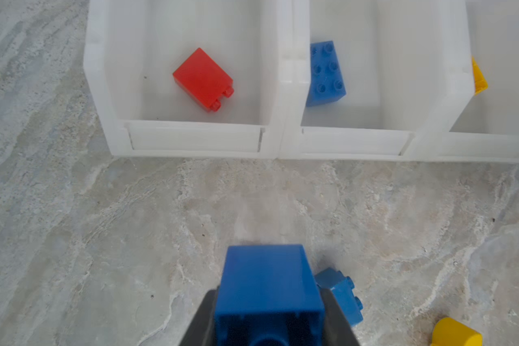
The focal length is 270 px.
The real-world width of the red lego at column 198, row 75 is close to 4 centimeters.
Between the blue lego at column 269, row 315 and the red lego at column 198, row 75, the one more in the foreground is the blue lego.
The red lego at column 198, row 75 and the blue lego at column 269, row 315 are 19 centimeters apart.
